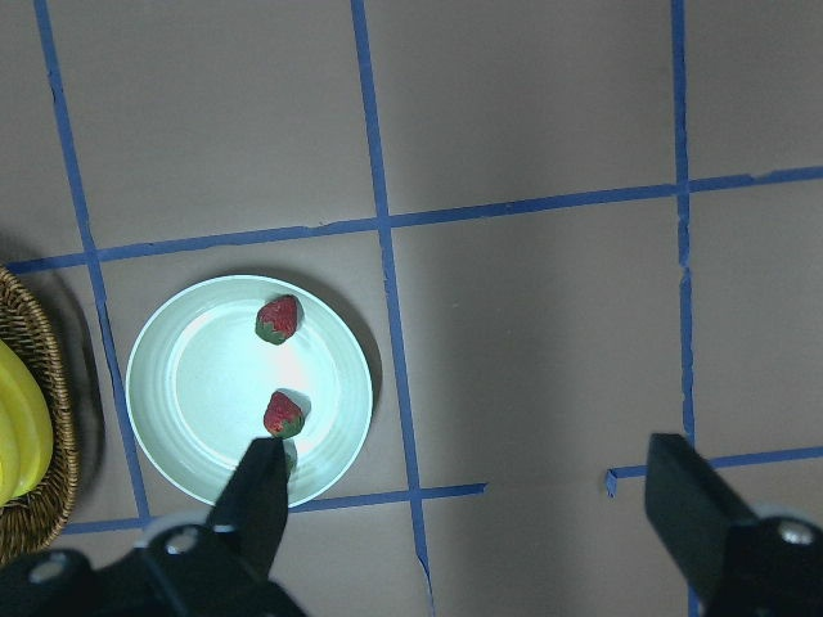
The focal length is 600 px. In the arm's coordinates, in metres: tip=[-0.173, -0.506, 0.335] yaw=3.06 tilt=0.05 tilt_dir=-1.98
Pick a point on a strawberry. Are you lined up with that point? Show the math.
Strawberry: at (275, 324)
Going straight down, the gripper lands at: (438, 290)
Offset right in the picture ≈ -0.124 m
Offset up in the picture ≈ -0.018 m
Picture right, in the arm's axes = (cos(yaw), sin(yaw)) = (cos(3.06), sin(3.06)) = (-0.997, 0.082)
Picture up, in the arm's axes = (-sin(yaw), cos(yaw)) = (-0.082, -0.997)
Move = offset right * picture right + offset up * picture up = -0.124 * (-0.997, 0.082) + (-0.018) * (-0.082, -0.997) = (0.125, 0.008) m
Goal = tip + move = (-0.173, -0.506) + (0.125, 0.008) = (-0.048, -0.498) m
Distance to move = sqrt(0.125^2 + 0.008^2) = 0.125 m
Lined up (within 0.02 m)? 0.125 >= 0.02, so no
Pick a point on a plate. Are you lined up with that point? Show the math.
Plate: at (203, 378)
Going straight down, the gripper lands at: (438, 290)
Offset right in the picture ≈ -0.195 m
Offset up in the picture ≈ -0.069 m
Picture right, in the arm's axes = (cos(yaw), sin(yaw)) = (cos(3.06), sin(3.06)) = (-0.997, 0.082)
Picture up, in the arm's axes = (-sin(yaw), cos(yaw)) = (-0.082, -0.997)
Move = offset right * picture right + offset up * picture up = -0.195 * (-0.997, 0.082) + (-0.069) * (-0.082, -0.997) = (0.200, 0.053) m
Goal = tip + move = (-0.173, -0.506) + (0.200, 0.053) = (0.027, -0.453) m
Distance to move = sqrt(0.200^2 + 0.053^2) = 0.207 m
Lined up (within 0.02 m)? 0.207 >= 0.02, so no
